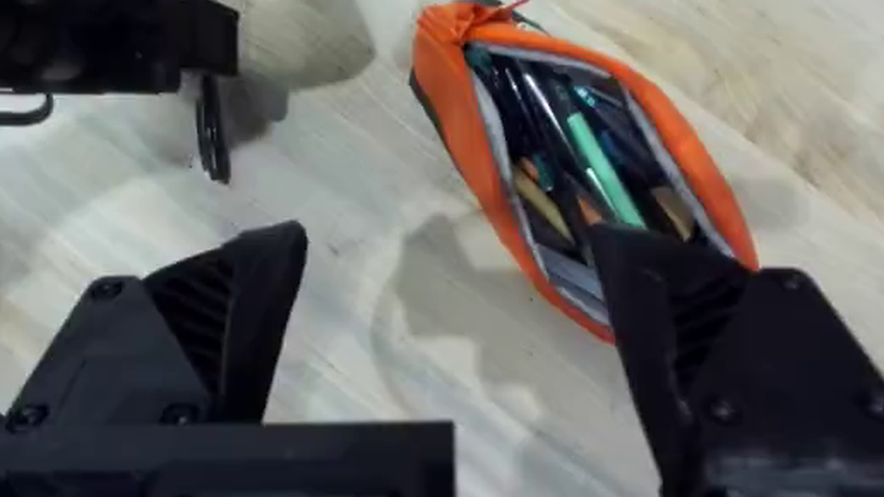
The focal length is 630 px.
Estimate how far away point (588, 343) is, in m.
0.392
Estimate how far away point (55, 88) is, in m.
0.282
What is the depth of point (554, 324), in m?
0.395
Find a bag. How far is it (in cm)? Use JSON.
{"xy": [542, 108], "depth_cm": 34.9}
